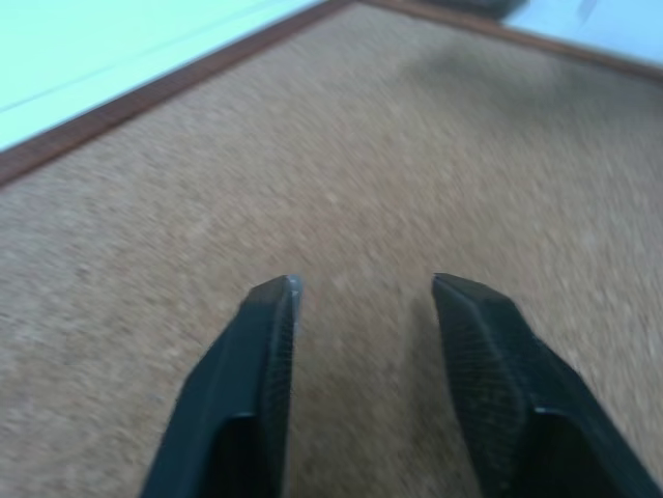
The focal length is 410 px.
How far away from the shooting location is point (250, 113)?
0.17 metres

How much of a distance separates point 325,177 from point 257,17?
7.72 inches

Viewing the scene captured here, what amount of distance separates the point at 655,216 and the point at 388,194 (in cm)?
9.4

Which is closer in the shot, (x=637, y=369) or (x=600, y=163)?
(x=637, y=369)

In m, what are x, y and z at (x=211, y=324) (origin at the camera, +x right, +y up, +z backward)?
(-0.032, -0.019, -0.107)

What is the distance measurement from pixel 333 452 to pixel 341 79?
17.0 centimetres

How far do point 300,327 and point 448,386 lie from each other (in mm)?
39

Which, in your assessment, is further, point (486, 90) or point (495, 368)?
point (486, 90)

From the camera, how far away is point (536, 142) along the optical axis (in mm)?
169

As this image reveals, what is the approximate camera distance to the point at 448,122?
17.6 cm

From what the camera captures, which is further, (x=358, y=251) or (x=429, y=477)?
(x=358, y=251)

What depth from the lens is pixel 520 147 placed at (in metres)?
0.17

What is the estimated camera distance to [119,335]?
104 millimetres

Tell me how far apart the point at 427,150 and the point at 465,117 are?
3.4 centimetres

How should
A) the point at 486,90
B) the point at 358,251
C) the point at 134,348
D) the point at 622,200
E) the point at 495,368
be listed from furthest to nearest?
the point at 486,90 → the point at 622,200 → the point at 358,251 → the point at 134,348 → the point at 495,368

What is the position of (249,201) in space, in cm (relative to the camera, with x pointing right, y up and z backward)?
(-2.8, 1.7, -13.8)

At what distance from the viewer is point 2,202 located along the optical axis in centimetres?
13.4

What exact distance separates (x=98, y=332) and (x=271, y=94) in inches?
5.07

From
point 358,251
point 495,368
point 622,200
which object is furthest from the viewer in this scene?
point 622,200

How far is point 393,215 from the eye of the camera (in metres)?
0.14

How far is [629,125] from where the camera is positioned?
0.18 m

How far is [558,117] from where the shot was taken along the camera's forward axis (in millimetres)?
183

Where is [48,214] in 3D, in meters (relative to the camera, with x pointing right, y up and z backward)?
(-0.093, 0.013, -0.131)
